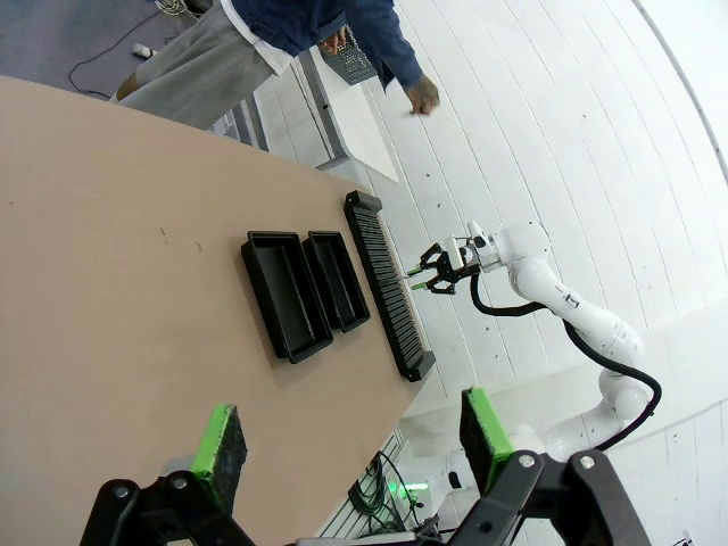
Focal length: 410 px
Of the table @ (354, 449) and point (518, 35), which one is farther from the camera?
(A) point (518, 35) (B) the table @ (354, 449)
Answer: A
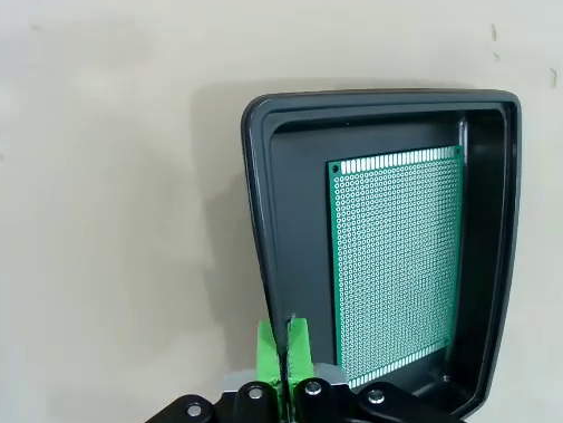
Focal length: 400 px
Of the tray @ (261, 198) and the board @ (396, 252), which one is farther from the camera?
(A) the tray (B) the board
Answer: B
